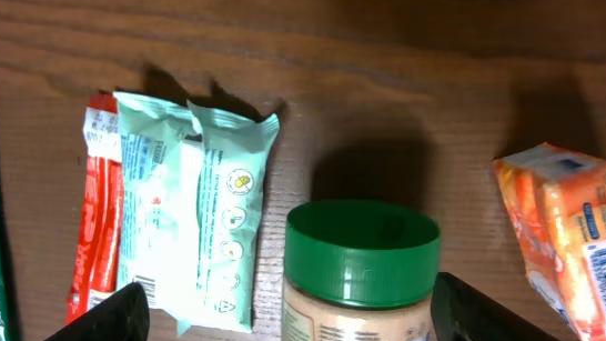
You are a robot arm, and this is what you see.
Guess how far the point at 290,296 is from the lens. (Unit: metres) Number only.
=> 0.145
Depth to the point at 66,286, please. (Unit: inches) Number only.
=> 8.7
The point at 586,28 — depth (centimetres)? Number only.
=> 16.6
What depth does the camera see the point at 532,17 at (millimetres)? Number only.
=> 167
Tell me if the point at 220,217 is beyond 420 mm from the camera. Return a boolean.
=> False
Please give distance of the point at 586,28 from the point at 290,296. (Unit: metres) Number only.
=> 0.174
